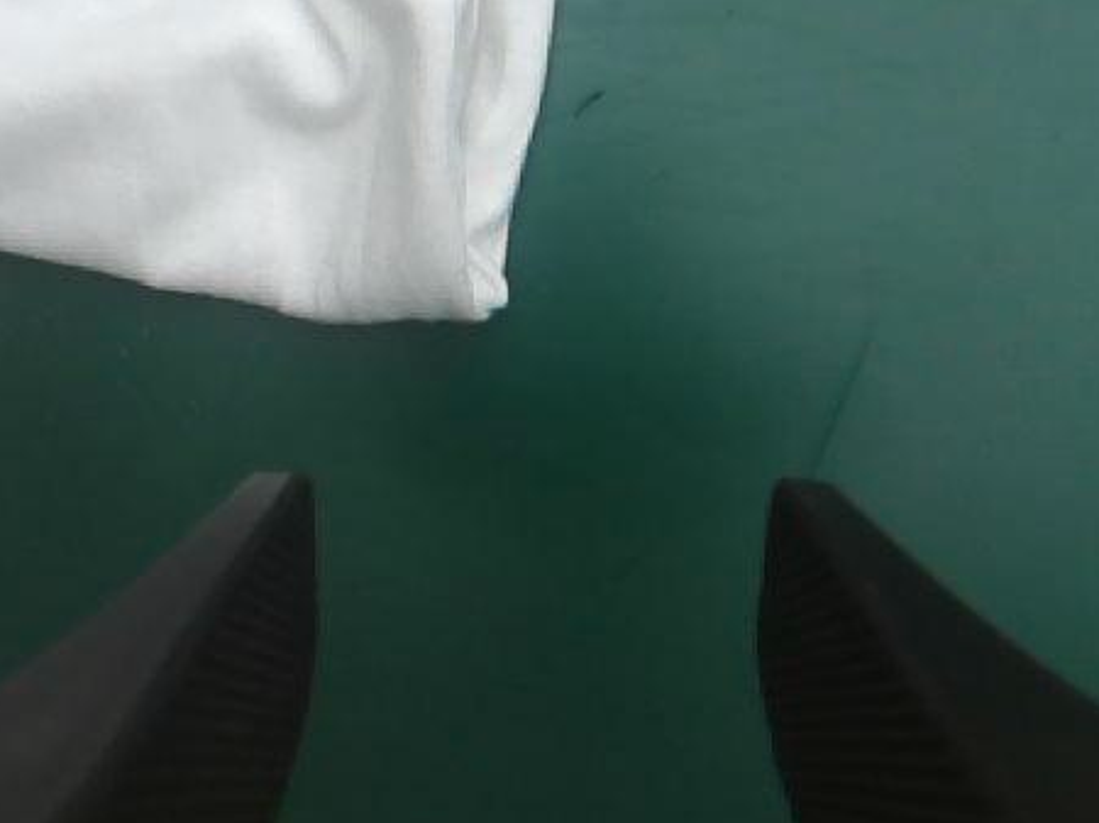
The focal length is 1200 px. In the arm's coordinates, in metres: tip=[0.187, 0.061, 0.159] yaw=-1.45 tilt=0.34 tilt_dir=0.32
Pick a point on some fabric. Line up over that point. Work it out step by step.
Fabric: pixel (172, 3)
Spot straight below the gripper: (563, 425)
Gap right in the picture ≈ -0.064 m
Gap up in the picture ≈ 0.067 m
Picture right, in the arm's axes = (cos(yaw), sin(yaw)) = (cos(-1.45), sin(-1.45)) = (0.121, -0.993)
Picture up, in the arm's axes = (-sin(yaw), cos(yaw)) = (0.993, 0.121)
Move = gap right * picture right + gap up * picture up = -0.064 * (0.121, -0.993) + 0.067 * (0.993, 0.121) = (0.059, 0.072) m
Goal = tip + move = (0.187, 0.061) + (0.059, 0.072) = (0.246, 0.133) m
Distance to move = sqrt(0.059^2 + 0.072^2) = 0.093 m
Lined up to begin with (within 0.02 m)? 0.093 >= 0.02, so no
